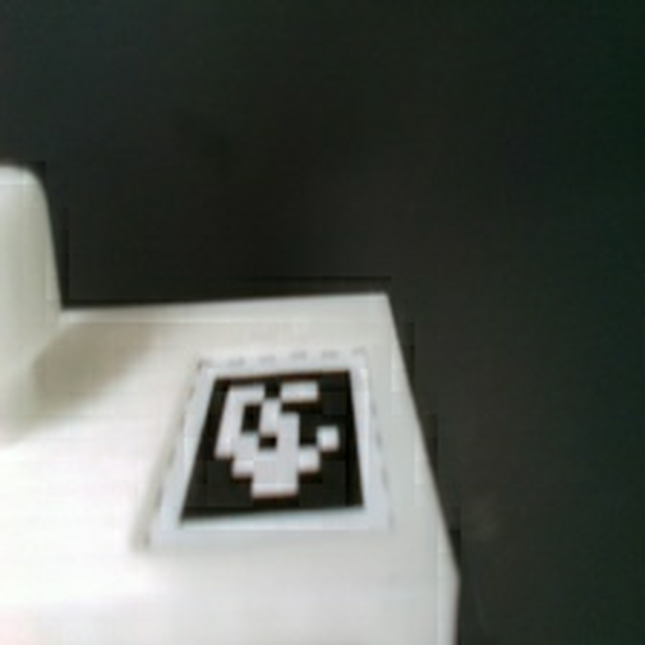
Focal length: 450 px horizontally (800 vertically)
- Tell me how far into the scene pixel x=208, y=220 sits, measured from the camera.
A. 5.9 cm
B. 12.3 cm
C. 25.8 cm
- B
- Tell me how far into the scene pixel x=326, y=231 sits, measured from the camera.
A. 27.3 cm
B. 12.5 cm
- B
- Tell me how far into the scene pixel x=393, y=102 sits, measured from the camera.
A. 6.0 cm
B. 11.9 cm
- B
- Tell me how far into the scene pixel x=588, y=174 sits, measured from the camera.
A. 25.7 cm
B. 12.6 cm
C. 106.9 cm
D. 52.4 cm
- B
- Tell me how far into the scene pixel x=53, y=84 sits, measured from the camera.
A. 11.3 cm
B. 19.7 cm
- A
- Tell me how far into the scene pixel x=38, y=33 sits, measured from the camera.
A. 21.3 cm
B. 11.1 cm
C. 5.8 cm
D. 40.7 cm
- B
